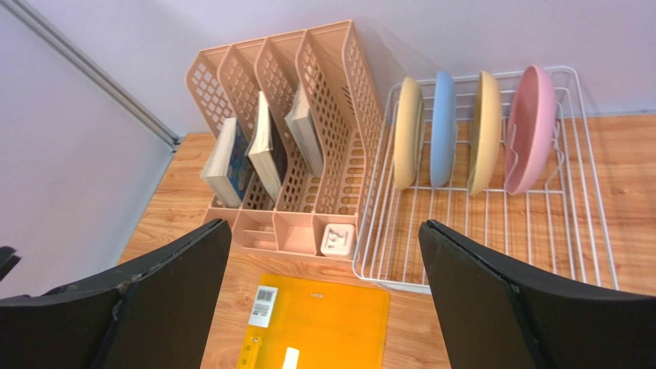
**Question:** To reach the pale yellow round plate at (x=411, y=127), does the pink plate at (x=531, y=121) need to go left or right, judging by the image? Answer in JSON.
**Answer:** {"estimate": "left"}

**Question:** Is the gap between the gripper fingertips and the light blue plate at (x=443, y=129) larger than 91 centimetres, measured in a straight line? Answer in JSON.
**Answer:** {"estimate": false}

